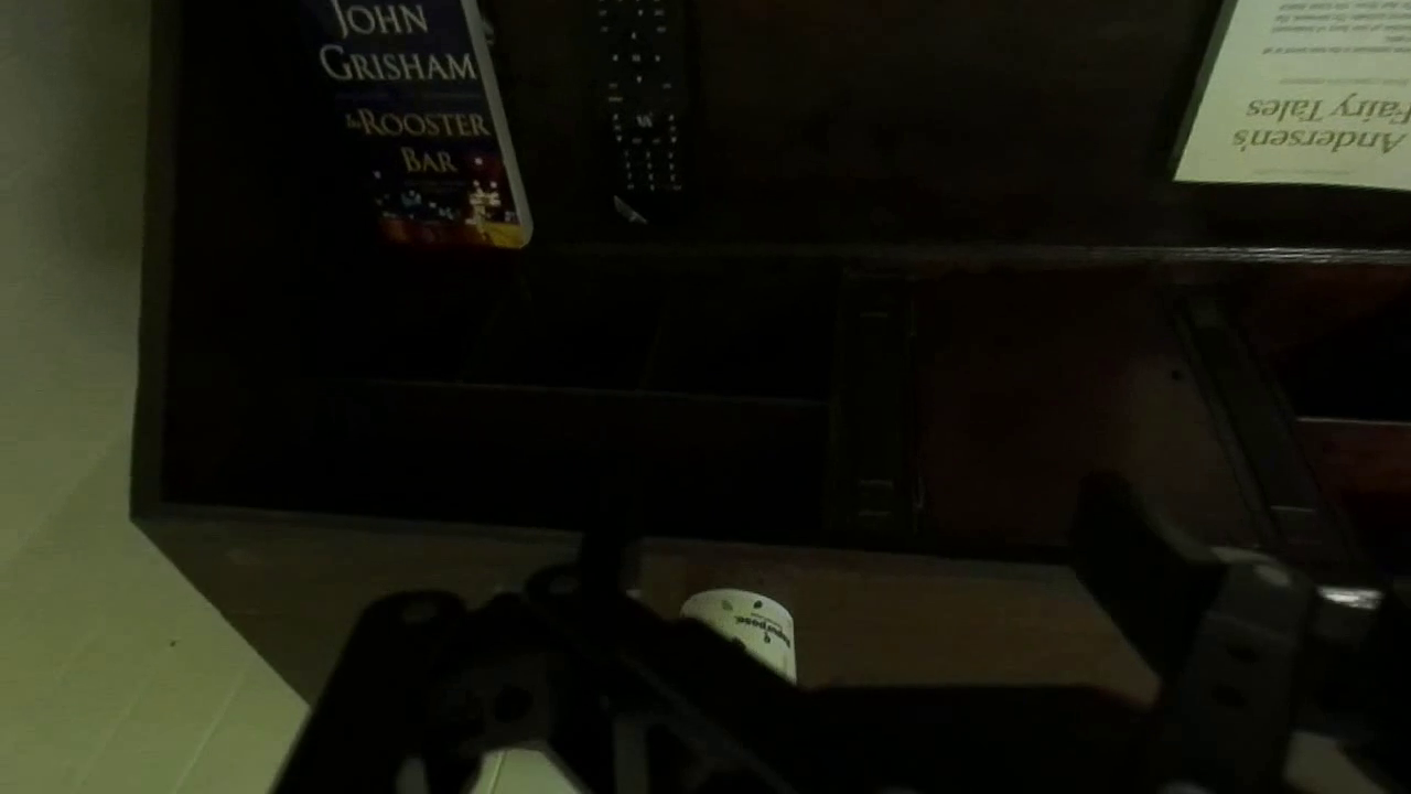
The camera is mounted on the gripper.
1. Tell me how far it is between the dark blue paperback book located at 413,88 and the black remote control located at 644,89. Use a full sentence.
The Euclidean distance from the dark blue paperback book located at 413,88 to the black remote control located at 644,89 measures 141 millimeters.
